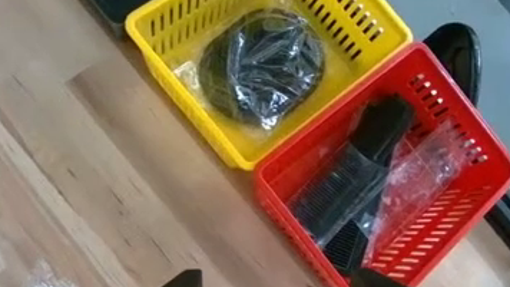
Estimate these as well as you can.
**what sideways move puts the gripper in line with the yellow bin near x=252, y=46? Give it in mm. Leave out the unit. Positive means right.**
-2

**How far left or right should I steer the arm to line up with the red bin near x=390, y=182? Give it in mm. Leave out the unit. Use signs: + is right.**
+93

**Along the direction of approach, how far does the red bin near x=390, y=182 lie ahead of the tips? Give it in mm. Leave out the unit.**
209

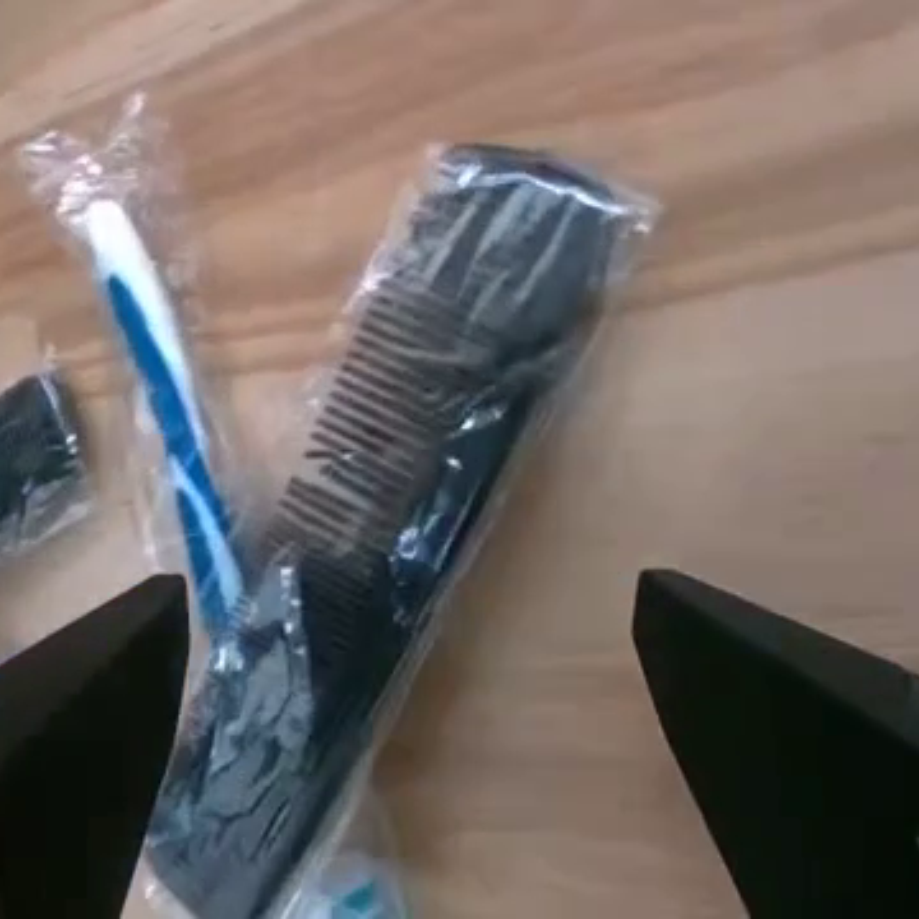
**what sideways move puts the gripper in line with the bagged black comb near x=396, y=575? Give it in mm. Leave out the unit. Positive means right.**
-3

**How far left or right should I steer the arm to line up with the bagged toothbrush near x=159, y=384? Give it in mm. Leave out the unit. Count right as positive.**
-46

**Along the direction of approach, how far does the bagged black comb near x=396, y=575 lie ahead of the tips? Give it in mm. Leave out the unit.**
17

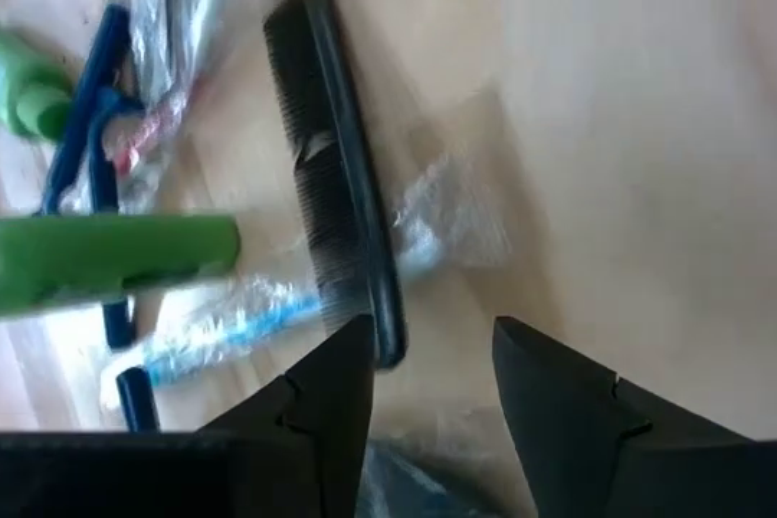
**what sideways move puts the gripper in line with the comb near x=338, y=187? Give it in mm. Leave out the unit. Positive means right.**
-26

**Along the direction of approach, how far does the comb near x=338, y=187 lie ahead of the tips? Give it in mm. Leave out the unit.**
45

